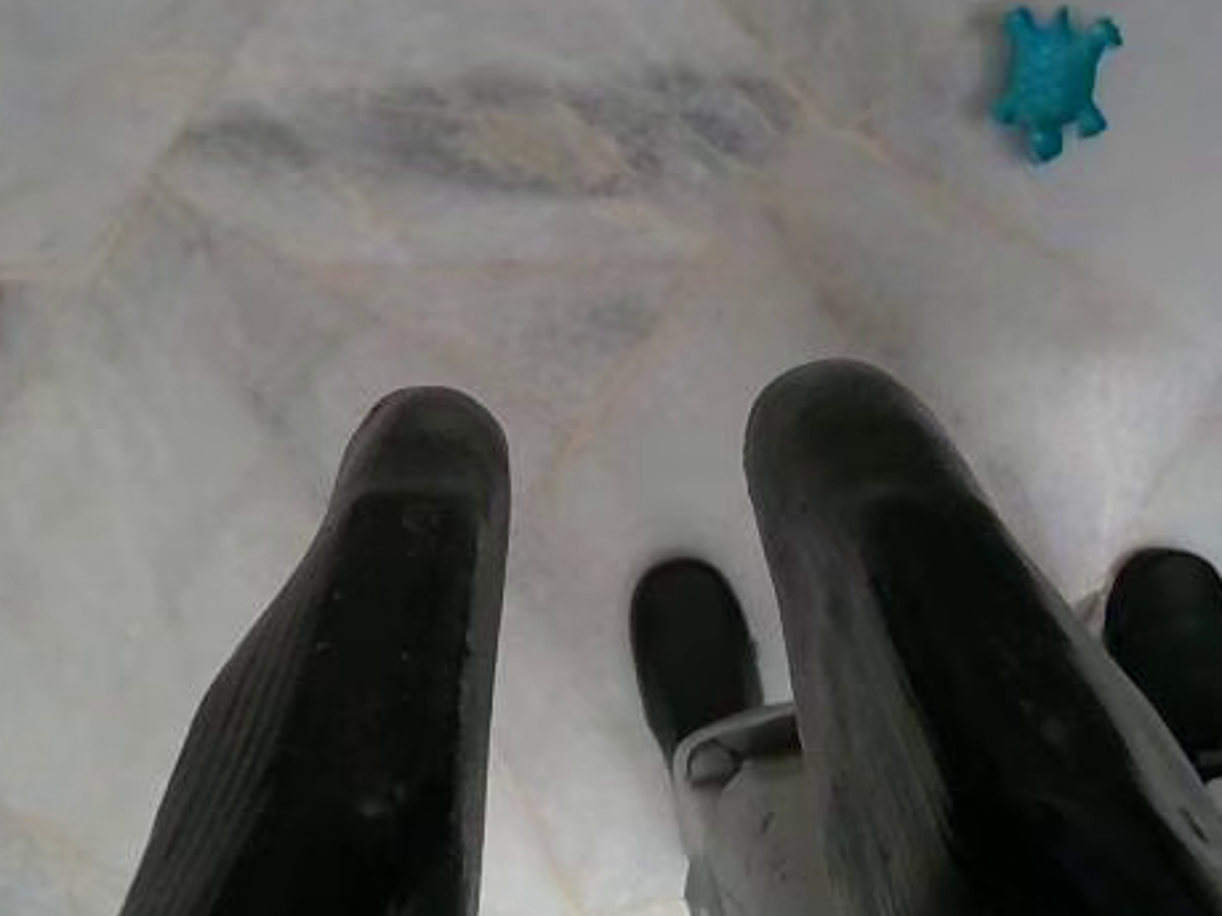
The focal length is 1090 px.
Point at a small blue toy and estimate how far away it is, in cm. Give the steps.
Position in the image: (1050, 81)
Edges: (1047, 162), (1066, 9)
Size in the image = √((1066 − 1047)² + (162 − 9)²) = 154 px
Real size ≈ 9.1 cm
Distance = focal length × real size / size in the image = 1090 × 9.1 / 154 = 64.4 cm
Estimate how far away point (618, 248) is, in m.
0.653
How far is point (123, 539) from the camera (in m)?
0.661
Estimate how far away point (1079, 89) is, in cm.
63.1
